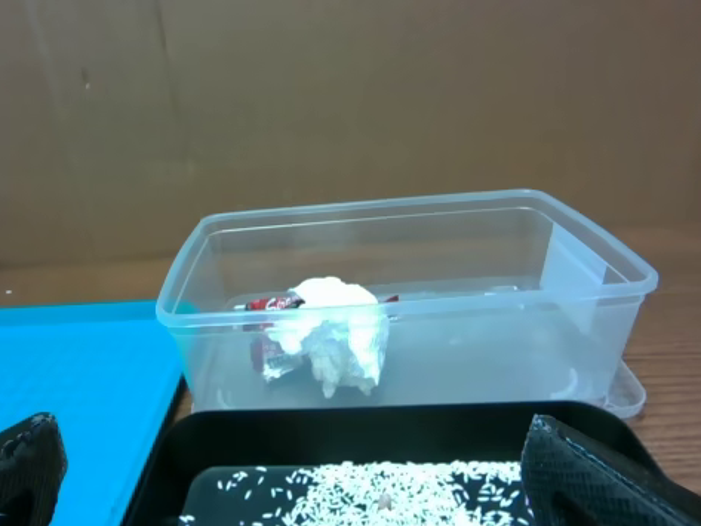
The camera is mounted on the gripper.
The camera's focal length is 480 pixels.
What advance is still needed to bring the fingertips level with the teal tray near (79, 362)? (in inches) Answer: Approximately 11.6 inches.
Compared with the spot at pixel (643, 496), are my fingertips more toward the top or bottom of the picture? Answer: The fingertips are nearer the top of the picture than the spot at pixel (643, 496).
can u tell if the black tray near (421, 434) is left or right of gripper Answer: Hmm, right.
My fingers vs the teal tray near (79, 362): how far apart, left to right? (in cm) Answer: From here, 19.8 centimetres to the left.
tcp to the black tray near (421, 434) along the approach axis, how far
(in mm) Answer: About 157 millimetres, forward only.
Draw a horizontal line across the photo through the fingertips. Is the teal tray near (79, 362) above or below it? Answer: In the photo, the teal tray near (79, 362) is above the fingertips.
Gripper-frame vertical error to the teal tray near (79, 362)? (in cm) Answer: The TCP, moving up or down in gripper coordinates to center on the teal tray near (79, 362), needs to go 19.5 centimetres down.
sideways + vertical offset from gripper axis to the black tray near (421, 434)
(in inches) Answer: It's 3.2 inches to the right and 5.9 inches down in the gripper's frame.
